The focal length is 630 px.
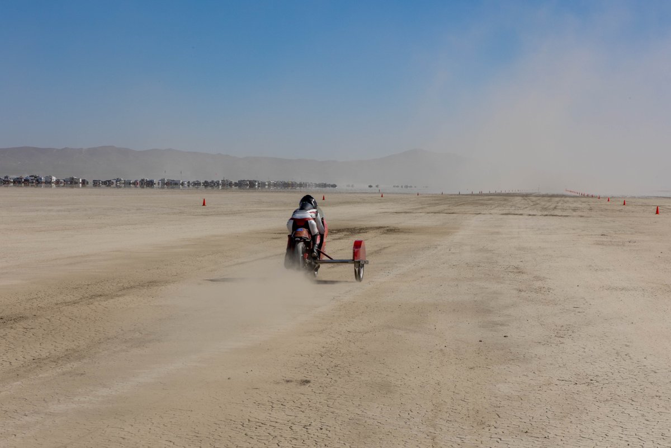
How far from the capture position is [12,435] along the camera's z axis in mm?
4676

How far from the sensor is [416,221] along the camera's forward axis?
101ft

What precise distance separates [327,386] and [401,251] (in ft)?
38.6

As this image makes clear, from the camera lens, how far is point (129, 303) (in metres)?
9.88

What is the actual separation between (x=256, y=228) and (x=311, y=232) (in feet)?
45.2

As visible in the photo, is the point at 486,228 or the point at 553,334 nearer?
the point at 553,334

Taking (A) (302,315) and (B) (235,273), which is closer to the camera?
(A) (302,315)

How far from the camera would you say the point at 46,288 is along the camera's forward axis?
11094 millimetres

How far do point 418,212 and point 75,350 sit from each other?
3407 centimetres

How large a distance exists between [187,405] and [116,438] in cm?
77

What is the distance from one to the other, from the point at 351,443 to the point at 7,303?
7.39 meters

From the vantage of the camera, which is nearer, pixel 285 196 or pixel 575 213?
pixel 575 213

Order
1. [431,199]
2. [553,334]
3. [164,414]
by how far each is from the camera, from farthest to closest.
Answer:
[431,199], [553,334], [164,414]

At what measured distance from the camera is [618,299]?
10.5m

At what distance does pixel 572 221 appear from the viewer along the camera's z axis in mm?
32125

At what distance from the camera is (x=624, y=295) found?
10.9 meters

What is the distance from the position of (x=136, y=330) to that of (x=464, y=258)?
982cm

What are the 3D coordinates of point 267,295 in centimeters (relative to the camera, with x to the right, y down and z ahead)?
(-116, 122, 1065)

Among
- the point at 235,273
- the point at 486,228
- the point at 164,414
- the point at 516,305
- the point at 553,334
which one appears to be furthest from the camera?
the point at 486,228

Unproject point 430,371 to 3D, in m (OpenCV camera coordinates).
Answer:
(0.97, 1.50, 6.40)

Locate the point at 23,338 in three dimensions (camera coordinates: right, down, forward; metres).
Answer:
(-3.77, 1.38, 7.57)

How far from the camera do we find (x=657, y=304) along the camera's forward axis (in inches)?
397

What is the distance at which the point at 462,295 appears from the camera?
10664 millimetres
